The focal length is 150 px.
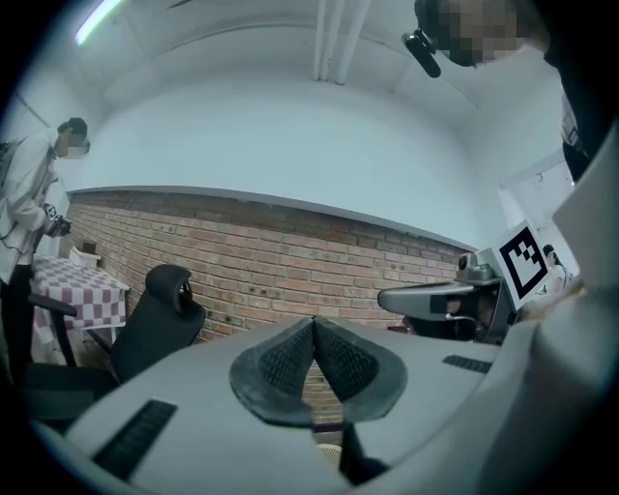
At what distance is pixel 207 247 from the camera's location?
70.3 centimetres

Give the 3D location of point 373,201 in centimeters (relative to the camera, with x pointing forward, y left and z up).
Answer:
(72.4, -33.1, 23.3)

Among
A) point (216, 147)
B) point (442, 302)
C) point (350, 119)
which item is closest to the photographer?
point (442, 302)

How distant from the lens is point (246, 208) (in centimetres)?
76.9

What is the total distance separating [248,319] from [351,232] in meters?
0.73

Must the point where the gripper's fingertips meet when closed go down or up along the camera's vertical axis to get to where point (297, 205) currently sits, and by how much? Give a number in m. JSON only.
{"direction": "up", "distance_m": 0.257}

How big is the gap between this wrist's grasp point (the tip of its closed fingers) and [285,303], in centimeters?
65.7

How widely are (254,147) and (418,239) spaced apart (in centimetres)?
118.2

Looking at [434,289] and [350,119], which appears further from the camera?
[350,119]

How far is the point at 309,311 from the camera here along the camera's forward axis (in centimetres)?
71.2

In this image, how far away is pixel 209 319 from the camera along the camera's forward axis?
0.63m

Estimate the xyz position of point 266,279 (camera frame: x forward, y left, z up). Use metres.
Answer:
(0.716, 0.227, -0.175)

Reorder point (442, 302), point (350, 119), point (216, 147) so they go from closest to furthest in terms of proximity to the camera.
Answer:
point (442, 302) < point (216, 147) < point (350, 119)

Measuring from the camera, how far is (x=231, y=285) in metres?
0.69

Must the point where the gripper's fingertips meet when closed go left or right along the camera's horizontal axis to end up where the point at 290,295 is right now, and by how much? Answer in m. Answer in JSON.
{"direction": "left", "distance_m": 0.112}

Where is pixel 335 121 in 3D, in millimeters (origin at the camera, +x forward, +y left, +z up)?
(808, -162, 841)

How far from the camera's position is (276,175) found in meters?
0.68

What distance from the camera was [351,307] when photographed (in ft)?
2.44

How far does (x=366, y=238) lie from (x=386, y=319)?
49.9 centimetres

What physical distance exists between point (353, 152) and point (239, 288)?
99.9 cm

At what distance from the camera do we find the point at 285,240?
2.510 feet

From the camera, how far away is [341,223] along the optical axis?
82.2 cm

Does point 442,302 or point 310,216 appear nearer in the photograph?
point 442,302

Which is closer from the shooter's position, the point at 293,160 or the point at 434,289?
the point at 434,289

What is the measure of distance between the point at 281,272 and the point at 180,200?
800 millimetres

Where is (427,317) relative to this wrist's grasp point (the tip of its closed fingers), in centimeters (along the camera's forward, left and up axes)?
(0.6, -11.0, -2.0)
